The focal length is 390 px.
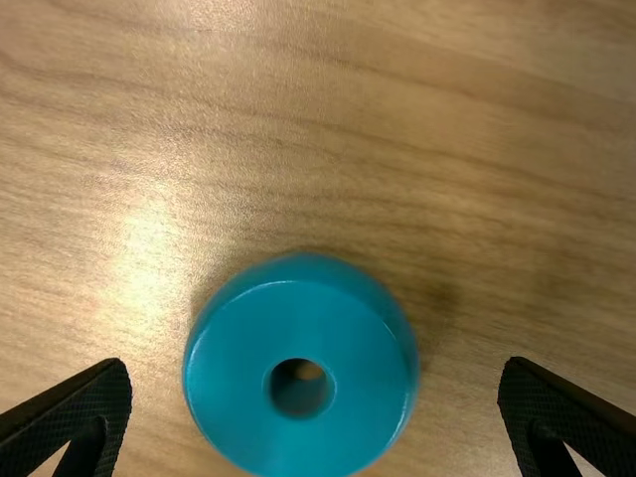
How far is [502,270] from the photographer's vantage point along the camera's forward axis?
105 mm

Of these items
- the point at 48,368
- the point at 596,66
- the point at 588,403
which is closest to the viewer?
the point at 588,403

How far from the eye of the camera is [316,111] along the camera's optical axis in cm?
10.1

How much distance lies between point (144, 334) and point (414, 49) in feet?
0.362

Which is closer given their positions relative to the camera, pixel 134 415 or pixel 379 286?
pixel 379 286

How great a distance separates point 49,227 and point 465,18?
5.00 inches

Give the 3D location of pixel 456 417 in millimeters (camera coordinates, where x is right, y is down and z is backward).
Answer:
(43, 53, -115)

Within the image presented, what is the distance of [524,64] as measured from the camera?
95mm

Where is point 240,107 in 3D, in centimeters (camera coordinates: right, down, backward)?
(-1.9, -3.5, -10.2)

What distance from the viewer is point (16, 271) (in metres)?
0.116

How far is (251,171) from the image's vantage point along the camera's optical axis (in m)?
0.105

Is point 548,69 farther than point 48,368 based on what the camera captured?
No

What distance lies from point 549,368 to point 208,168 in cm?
11.2

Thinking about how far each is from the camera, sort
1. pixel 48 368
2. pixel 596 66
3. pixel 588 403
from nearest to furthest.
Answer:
1. pixel 588 403
2. pixel 596 66
3. pixel 48 368

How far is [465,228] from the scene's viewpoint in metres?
0.104

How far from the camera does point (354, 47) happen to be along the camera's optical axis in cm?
9.7

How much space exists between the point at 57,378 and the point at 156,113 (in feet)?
0.293

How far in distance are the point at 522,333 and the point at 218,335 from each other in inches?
3.30

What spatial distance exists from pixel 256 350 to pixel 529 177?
0.272 ft

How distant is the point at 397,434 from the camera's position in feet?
0.317

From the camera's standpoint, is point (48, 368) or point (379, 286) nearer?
point (379, 286)

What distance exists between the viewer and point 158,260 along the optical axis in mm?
112

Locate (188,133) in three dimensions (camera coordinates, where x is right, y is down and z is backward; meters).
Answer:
(-0.033, -0.029, -0.104)
